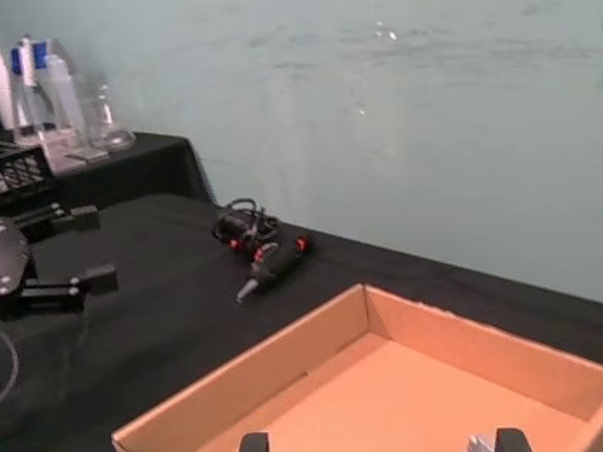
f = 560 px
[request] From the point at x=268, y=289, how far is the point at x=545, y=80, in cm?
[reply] Roughly 42.1 cm.
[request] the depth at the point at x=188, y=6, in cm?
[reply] Roughly 119.9 cm from the viewpoint.
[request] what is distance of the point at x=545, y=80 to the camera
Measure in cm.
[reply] Close to 66.0 cm.
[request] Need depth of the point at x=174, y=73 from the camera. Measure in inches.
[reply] I'd say 53.2 in.
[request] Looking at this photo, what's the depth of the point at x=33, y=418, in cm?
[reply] Around 40.9 cm.
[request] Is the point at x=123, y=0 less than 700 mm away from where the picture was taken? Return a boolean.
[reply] False
